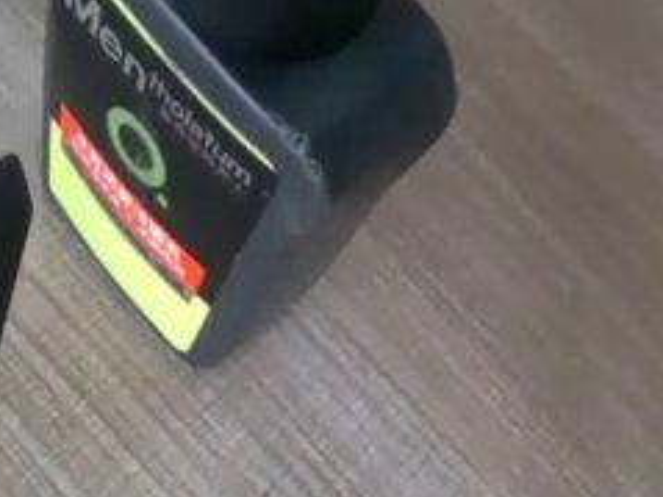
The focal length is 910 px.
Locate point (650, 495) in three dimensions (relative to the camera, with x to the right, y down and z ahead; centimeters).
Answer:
(8.4, 6.5, 24.2)

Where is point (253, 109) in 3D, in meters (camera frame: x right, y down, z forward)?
(-0.011, -0.020, 0.129)

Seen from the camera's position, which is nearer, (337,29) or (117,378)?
(337,29)

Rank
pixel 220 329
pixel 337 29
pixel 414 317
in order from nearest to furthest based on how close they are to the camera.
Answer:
pixel 337 29, pixel 220 329, pixel 414 317

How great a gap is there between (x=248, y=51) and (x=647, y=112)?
194 mm

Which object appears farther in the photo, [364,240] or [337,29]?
[364,240]

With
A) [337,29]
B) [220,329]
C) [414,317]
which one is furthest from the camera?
[414,317]

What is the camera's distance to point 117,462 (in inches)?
8.01

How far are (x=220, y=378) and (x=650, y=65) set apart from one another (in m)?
0.174

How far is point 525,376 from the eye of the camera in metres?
0.243

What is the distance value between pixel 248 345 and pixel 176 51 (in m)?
0.106

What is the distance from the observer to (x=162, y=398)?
21.2cm

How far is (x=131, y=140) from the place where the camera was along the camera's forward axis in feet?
0.509

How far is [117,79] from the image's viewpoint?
0.480 ft

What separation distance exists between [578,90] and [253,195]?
0.170 metres

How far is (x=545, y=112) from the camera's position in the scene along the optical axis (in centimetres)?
27.4

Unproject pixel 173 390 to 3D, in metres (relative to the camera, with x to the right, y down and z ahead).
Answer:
(-0.037, 0.033, 0.214)

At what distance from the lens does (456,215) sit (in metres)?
0.254

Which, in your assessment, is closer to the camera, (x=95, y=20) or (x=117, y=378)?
(x=95, y=20)

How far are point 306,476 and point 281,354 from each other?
0.030m

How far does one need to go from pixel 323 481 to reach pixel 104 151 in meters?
0.097

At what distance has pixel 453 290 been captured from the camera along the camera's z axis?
24.6 cm

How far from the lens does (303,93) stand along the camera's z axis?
12.9cm
